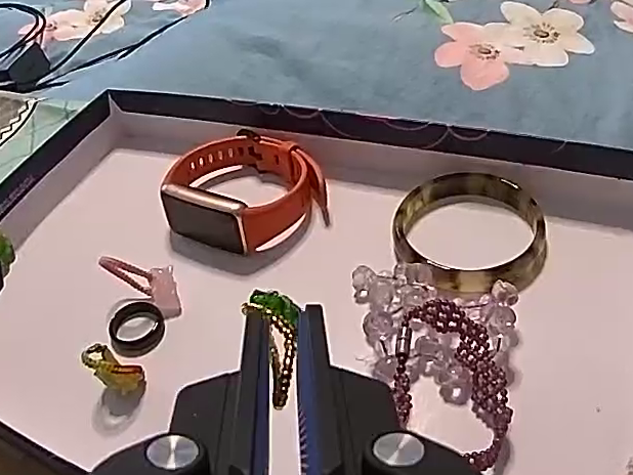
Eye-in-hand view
Am I right that the orange smartwatch at 197,213 is wider than 4.1cm?

Yes.

Is the shallow white tray at 612,356 or is the orange smartwatch at 197,213 the farther one from the camera?

orange smartwatch

